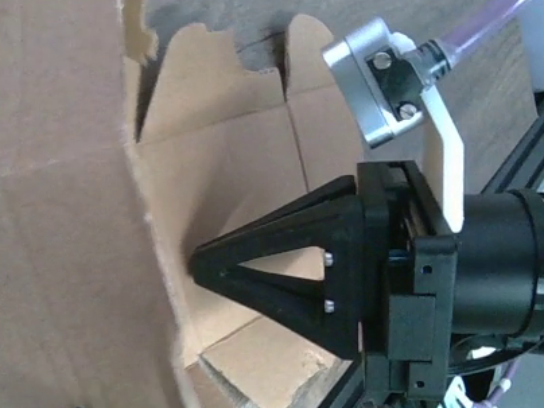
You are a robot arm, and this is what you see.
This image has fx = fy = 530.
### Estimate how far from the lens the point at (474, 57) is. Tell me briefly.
Relative to the camera, the point at (474, 57) sits at a depth of 46.9 centimetres.

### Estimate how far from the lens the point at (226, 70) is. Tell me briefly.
Relative to the camera, the point at (226, 70) sits at a depth of 26.5 centimetres.

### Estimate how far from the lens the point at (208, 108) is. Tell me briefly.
Relative to the camera, the point at (208, 108) sits at a depth of 25.5 centimetres.

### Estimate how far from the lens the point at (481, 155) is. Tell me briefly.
Relative to the camera, the point at (481, 155) sits at a depth of 47.3 centimetres.

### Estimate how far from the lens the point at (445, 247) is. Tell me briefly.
Relative to the camera, the point at (445, 247) sits at a depth of 17.1 centimetres.

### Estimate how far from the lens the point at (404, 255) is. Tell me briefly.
Relative to the camera, the point at (404, 255) sits at a depth of 18.9 centimetres.

